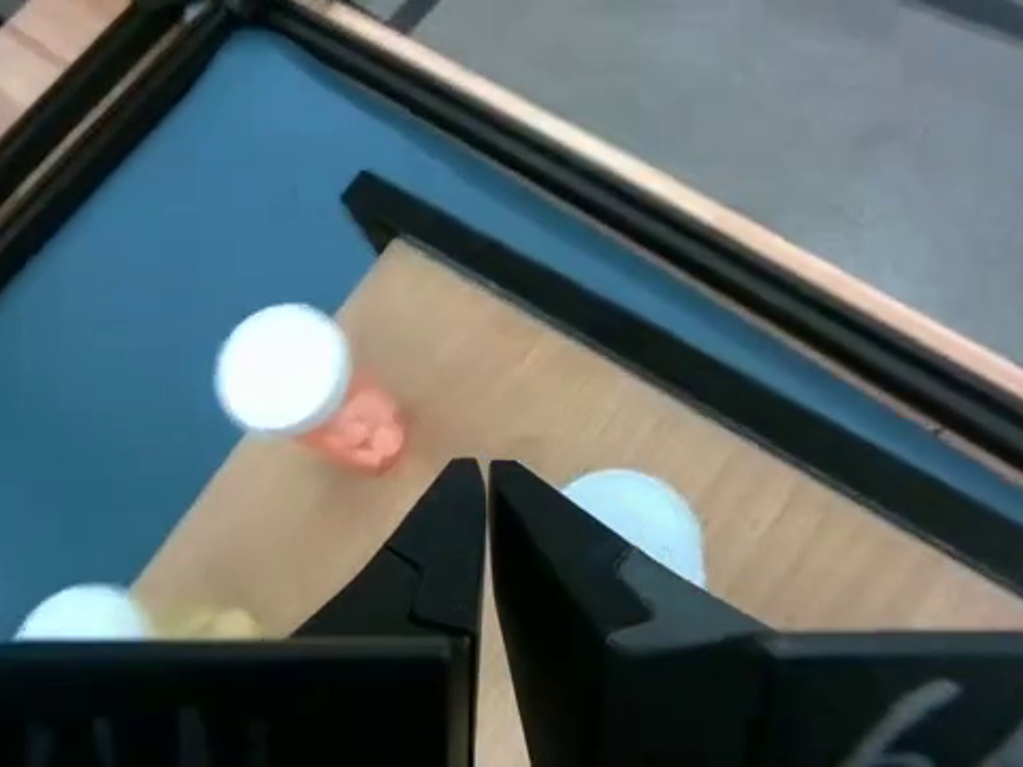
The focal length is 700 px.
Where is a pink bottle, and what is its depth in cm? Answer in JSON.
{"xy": [295, 393], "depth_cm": 13.6}
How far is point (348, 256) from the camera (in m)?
0.39
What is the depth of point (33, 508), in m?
0.38
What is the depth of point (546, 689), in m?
0.07
